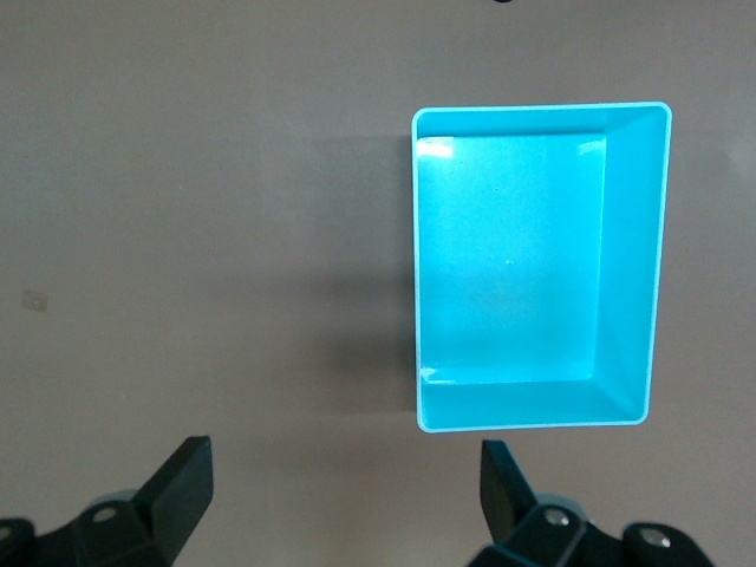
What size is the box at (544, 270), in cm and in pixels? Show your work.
True span ≈ 31.6 cm
Opposite edges: (541, 106), (547, 427)
Span in the image = sqrt((547 - 541)^2 + (427 - 106)^2) = 321 px
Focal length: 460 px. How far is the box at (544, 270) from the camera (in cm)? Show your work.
Depth = focal length * true span / span in the image = 460 * 31.6 / 321 = 45.3 cm
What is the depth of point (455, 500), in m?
0.59
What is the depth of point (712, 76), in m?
0.51
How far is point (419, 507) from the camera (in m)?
0.59
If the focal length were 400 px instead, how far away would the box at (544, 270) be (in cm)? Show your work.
Depth = focal length * true span / span in the image = 400 * 31.6 / 321 = 39.4 cm
